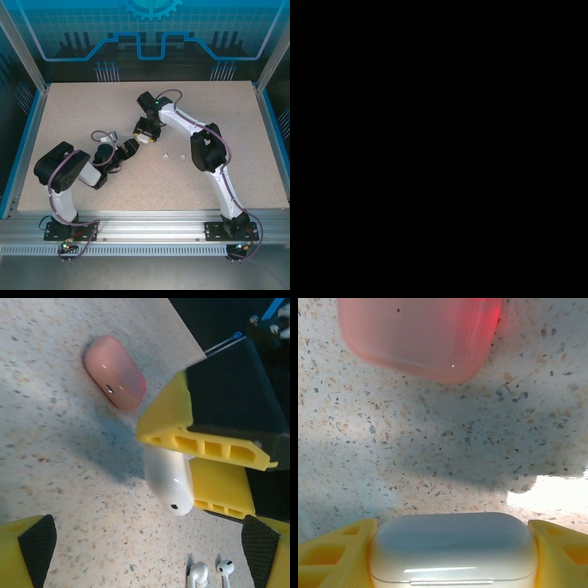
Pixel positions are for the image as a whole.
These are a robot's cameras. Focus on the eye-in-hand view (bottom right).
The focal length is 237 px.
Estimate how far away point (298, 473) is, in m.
0.174
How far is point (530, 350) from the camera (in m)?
0.087
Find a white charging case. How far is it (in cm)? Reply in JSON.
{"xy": [453, 543], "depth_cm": 7.2}
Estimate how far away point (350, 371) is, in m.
0.118
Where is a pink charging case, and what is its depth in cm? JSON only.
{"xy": [418, 335], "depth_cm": 7.7}
